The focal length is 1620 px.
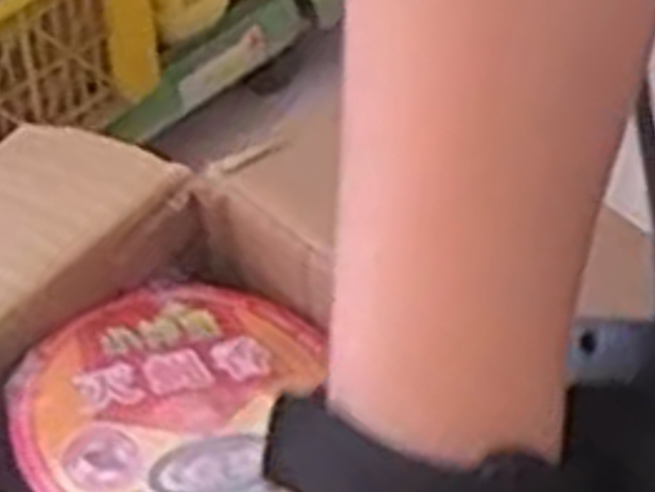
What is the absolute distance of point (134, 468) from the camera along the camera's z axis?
1.387 ft

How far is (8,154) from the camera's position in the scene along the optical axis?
0.525 m

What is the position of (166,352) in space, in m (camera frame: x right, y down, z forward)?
(-0.045, 0.030, 0.455)

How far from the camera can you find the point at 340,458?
0.325 m

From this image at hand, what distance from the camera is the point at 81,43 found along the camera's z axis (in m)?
1.063

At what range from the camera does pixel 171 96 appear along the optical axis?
3.830 feet

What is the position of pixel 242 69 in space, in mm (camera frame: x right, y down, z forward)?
(-65, -134, 1221)

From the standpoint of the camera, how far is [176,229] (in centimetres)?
47.1

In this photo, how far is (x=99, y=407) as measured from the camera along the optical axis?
0.436m

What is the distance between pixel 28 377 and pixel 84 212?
0.051 m

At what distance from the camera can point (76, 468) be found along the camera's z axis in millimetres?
421

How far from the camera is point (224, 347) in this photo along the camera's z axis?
0.459m

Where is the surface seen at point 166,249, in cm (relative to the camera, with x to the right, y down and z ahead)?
(-4.7, 0.1, 47.4)
